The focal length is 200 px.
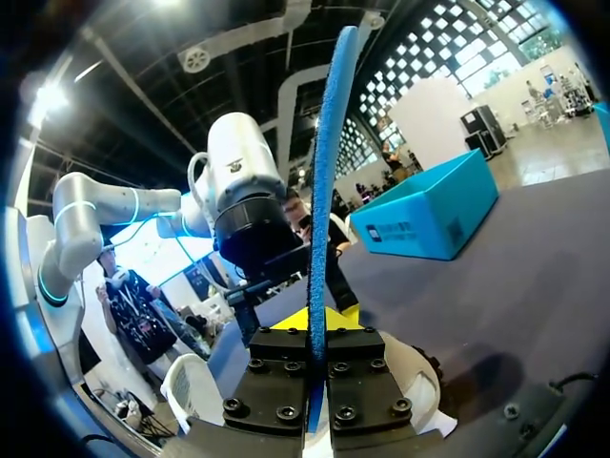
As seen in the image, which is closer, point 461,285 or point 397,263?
point 461,285

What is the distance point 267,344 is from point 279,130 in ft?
24.522

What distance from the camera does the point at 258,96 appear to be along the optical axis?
4.764 m

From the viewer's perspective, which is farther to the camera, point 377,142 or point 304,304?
point 377,142

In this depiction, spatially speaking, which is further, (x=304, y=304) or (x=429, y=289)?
(x=304, y=304)

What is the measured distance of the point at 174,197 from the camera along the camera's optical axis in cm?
51.2

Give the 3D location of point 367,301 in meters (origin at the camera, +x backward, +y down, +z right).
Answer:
(-0.385, 0.135, 0.100)

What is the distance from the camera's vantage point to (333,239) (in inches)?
60.92

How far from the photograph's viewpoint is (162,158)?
425.6 centimetres

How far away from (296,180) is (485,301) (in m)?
7.573

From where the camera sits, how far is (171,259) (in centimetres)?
146.3

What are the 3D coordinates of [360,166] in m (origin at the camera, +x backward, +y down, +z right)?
(-7.307, -2.621, 1.626)

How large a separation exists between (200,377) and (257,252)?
13.0cm

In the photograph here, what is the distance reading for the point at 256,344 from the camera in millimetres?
72

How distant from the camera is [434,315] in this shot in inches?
9.12

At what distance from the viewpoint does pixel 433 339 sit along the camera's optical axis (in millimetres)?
194

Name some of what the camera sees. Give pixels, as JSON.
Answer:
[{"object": "insole", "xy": [330, 144]}]

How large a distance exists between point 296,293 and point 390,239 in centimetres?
38.6
